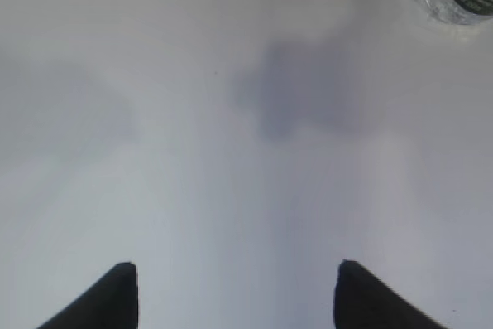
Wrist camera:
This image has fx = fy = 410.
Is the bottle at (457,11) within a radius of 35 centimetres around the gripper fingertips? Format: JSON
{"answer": true}

